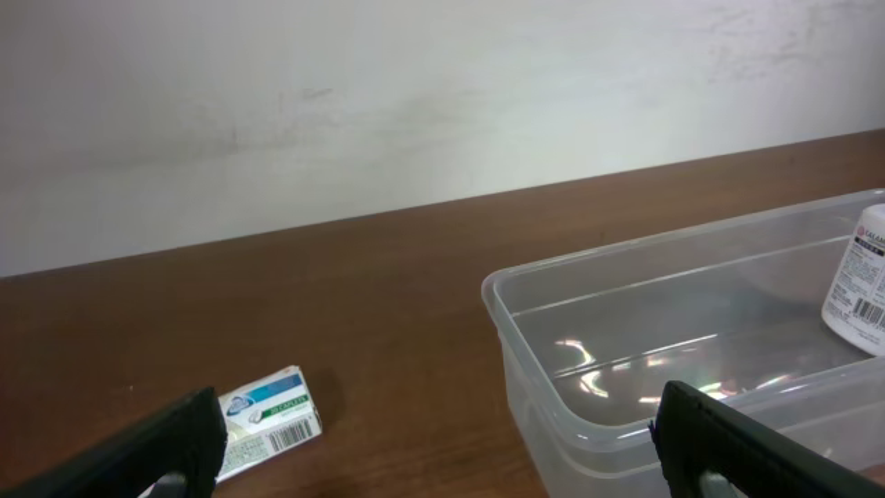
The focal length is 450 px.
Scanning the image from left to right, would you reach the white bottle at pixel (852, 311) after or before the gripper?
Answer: after
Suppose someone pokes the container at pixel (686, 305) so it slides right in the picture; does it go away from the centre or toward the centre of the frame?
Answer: away from the centre
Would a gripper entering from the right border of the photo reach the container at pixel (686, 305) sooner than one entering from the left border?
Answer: yes
